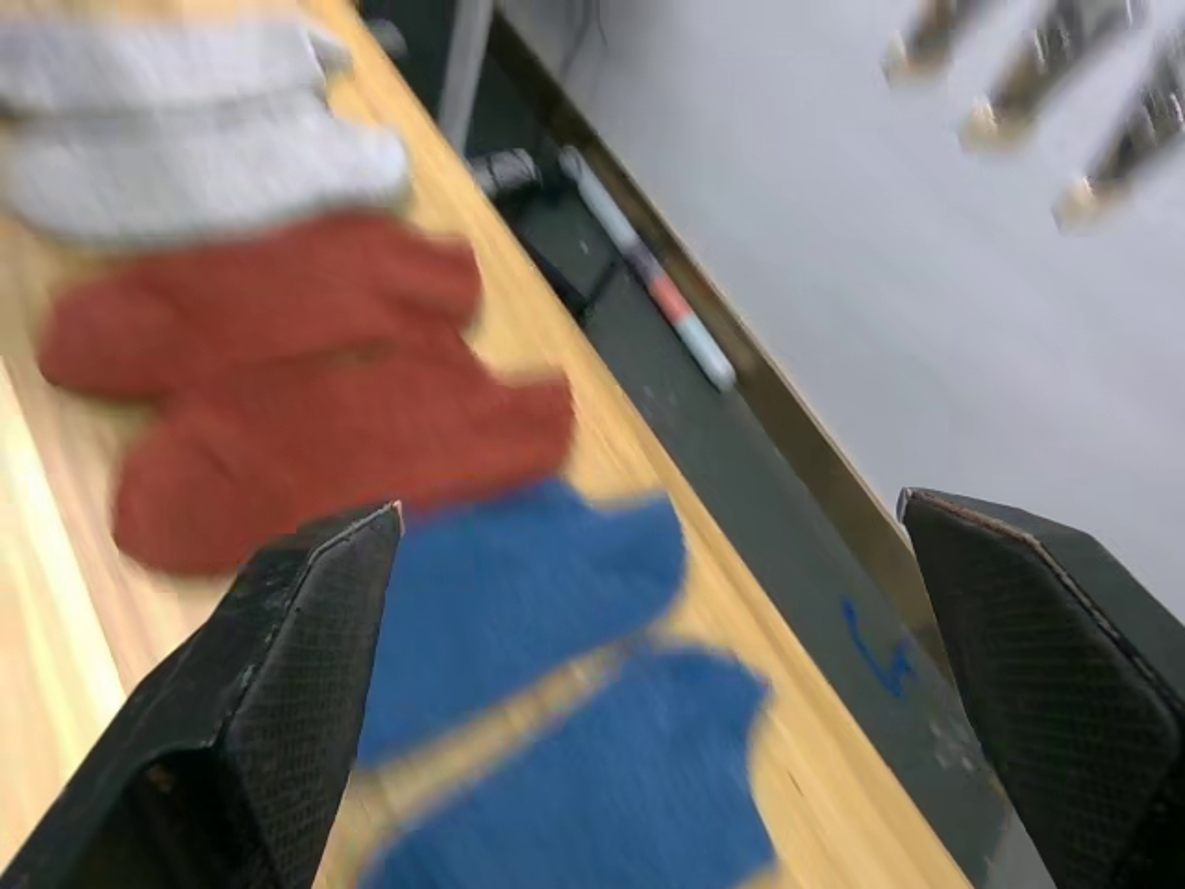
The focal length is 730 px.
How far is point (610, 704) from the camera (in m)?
0.28
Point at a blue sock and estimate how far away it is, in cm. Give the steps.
Location: (532, 578)
Opposite edges: (452, 512), (537, 676)
Size in the image = √((537 - 452)² + (676 - 512)²) = 185 px
Actual size ≈ 7.5 cm
Distance = focal length · actual size / size in the image = 730 · 7.5 / 185 = 29.6 cm
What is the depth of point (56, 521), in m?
0.25
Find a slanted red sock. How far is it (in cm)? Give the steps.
Location: (178, 319)
Opposite edges: (39, 351), (470, 254)
Size in the image = √((470 - 39)² + (351 - 254)²) = 442 px
Actual size ≈ 19.4 cm
Distance = focal length · actual size / size in the image = 730 · 19.4 / 442 = 32.0 cm
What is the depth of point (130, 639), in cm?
24.0
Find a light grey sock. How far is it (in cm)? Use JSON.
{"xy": [63, 65], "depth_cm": 34.4}
